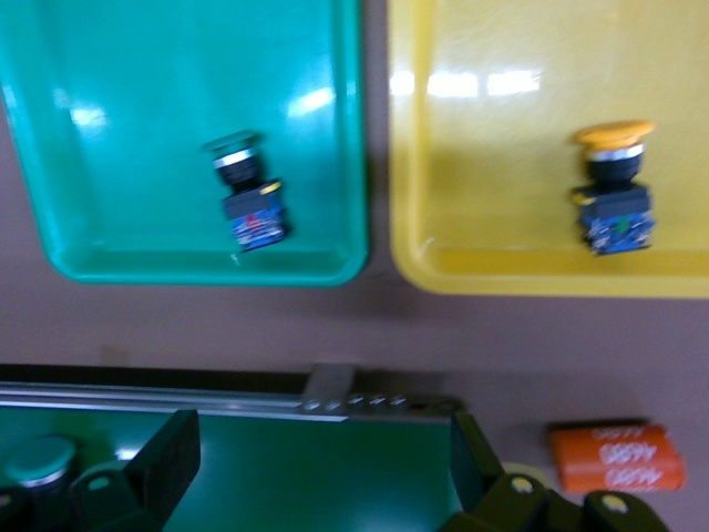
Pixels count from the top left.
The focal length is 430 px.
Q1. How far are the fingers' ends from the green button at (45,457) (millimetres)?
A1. Around 294 millimetres

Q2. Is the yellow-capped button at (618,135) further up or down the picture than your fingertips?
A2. Up

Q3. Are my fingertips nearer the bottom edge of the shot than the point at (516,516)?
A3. No

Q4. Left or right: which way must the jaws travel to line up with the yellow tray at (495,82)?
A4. Right

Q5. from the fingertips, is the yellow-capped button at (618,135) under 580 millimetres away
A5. Yes

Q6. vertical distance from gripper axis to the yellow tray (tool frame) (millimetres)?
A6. 165 millimetres up

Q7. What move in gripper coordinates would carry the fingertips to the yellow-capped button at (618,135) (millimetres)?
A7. 167 millimetres right, 127 millimetres up and 102 millimetres forward

